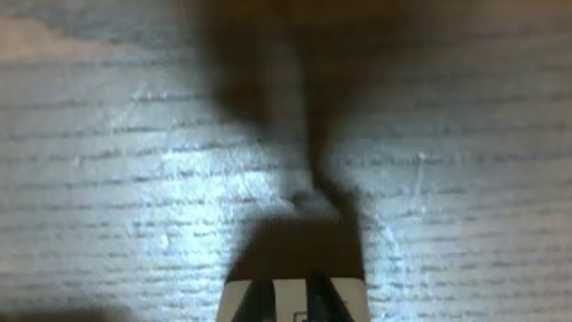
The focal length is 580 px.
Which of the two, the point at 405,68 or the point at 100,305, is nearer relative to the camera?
the point at 405,68

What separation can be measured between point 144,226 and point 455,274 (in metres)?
0.064

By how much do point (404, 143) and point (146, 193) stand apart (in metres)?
0.051

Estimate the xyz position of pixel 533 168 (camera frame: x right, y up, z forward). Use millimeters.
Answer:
(46, -1, 107)

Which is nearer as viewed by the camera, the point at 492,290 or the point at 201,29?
the point at 201,29

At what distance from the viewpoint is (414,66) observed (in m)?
0.100

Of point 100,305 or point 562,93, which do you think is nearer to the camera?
point 562,93

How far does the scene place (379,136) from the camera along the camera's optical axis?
0.106 m

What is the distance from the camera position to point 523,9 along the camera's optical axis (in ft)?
0.309

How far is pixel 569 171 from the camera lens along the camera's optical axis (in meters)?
0.107

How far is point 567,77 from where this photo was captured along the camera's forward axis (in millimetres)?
99

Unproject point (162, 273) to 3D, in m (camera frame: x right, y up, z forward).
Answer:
(-0.026, -0.023, 0.123)

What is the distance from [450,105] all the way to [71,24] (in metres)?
0.069

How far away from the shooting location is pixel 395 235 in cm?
11.6

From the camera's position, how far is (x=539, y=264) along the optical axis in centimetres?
11.7

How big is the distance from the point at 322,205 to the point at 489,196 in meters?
0.032

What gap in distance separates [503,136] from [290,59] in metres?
0.041

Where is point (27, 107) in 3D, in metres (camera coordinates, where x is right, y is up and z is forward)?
(-0.049, 0.010, 0.108)

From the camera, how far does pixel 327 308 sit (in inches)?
3.22

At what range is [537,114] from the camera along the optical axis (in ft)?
0.337
